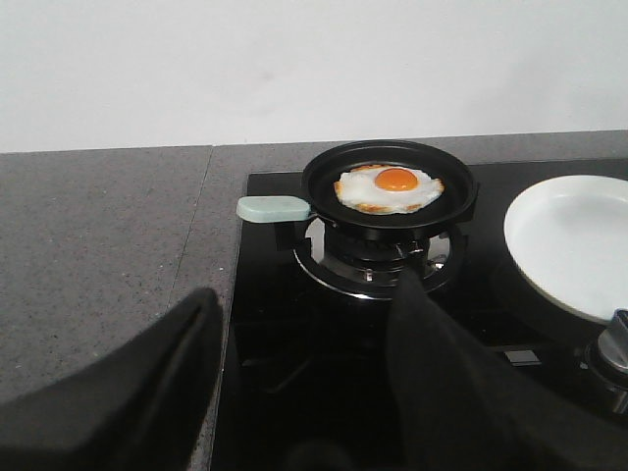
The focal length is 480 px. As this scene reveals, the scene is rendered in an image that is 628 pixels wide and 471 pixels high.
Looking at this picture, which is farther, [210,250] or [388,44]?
[388,44]

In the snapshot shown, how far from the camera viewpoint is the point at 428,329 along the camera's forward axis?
102mm

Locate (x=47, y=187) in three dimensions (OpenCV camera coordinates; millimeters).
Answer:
(-355, -34, 645)

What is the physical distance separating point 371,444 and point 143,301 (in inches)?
9.85

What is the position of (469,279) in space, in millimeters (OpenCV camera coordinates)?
(151, 64, 472)

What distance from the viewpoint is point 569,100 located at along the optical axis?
73.2 centimetres

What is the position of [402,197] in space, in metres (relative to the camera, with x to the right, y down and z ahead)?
(0.085, -0.015, 0.463)

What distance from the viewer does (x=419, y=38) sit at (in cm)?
66.7

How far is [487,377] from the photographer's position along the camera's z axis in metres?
0.082

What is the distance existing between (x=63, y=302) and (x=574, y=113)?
0.737 metres

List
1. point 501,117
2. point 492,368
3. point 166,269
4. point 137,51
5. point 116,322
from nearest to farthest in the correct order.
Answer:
1. point 492,368
2. point 116,322
3. point 166,269
4. point 137,51
5. point 501,117

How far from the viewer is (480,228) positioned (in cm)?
54.5

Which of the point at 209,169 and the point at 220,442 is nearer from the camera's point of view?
the point at 220,442

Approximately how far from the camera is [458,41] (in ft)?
2.207

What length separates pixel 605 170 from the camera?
0.650m

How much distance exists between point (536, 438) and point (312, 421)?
1.018 feet

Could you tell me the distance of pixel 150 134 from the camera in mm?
729

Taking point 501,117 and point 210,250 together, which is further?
point 501,117

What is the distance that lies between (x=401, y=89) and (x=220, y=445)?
0.541 meters

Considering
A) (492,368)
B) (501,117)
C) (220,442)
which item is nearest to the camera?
(492,368)

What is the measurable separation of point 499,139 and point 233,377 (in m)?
0.557

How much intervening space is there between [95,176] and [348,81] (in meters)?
0.379

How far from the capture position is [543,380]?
0.374 meters
